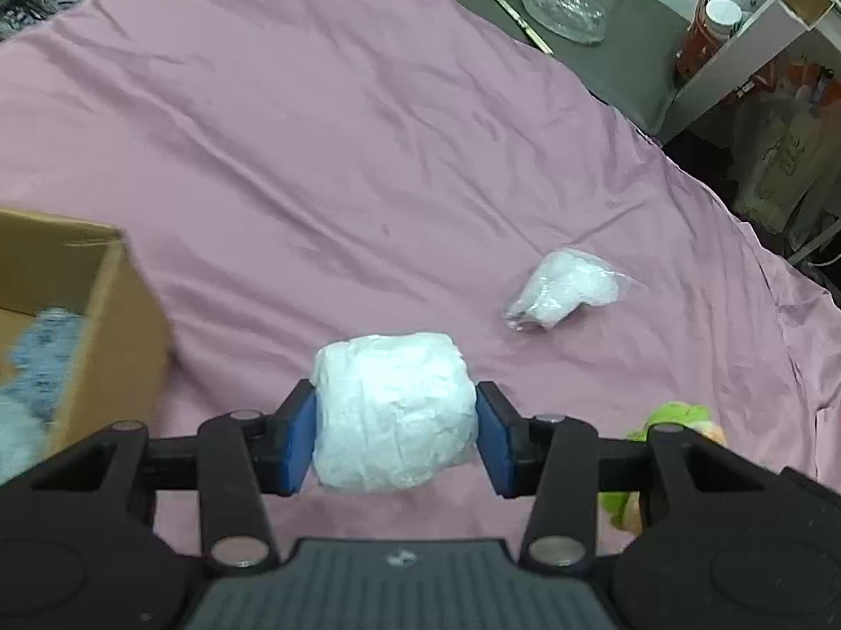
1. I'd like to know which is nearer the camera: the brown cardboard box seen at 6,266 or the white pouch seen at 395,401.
white pouch
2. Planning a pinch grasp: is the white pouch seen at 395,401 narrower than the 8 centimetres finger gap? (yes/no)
yes
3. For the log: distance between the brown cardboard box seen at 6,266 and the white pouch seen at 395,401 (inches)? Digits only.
8.0
